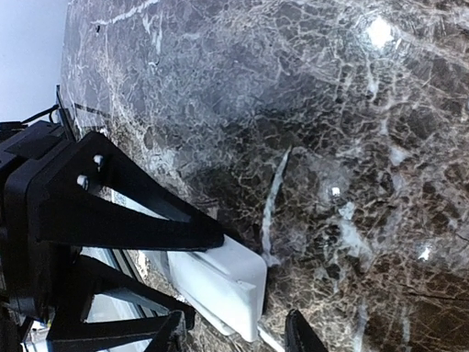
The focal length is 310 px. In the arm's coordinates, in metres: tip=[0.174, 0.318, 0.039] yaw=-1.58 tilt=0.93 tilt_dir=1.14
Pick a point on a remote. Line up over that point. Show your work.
Remote: pixel (225, 282)
Spot straight below the gripper: (299, 292)
Offset right in the image ≈ -0.023 m
Offset up in the image ≈ 0.002 m
Image right, in the arm's axes = (cos(yaw), sin(yaw)) = (cos(-1.58), sin(-1.58)) = (-0.009, -1.000)
Image up, in the arm's axes = (-sin(yaw), cos(yaw)) = (1.000, -0.009)
Move = offset right · image right + offset up · image up = -0.023 · (-0.009, -1.000) + 0.002 · (1.000, -0.009) = (0.002, 0.023) m
Goal = tip + move = (0.174, 0.318) + (0.002, 0.023) = (0.176, 0.341) m
Distance to move = √(0.002² + 0.023²) = 0.023 m
Already lined up (within 0.02 m)? 0.023 ≥ 0.02, so no
